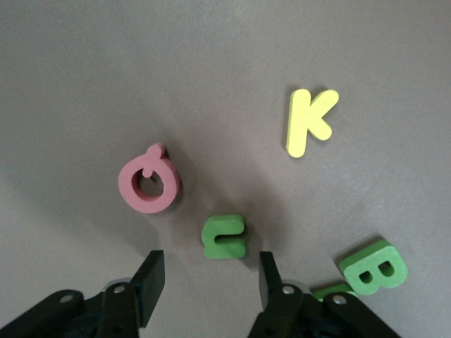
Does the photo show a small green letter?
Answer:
Yes
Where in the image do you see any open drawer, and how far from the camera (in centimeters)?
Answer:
No open drawer in this image
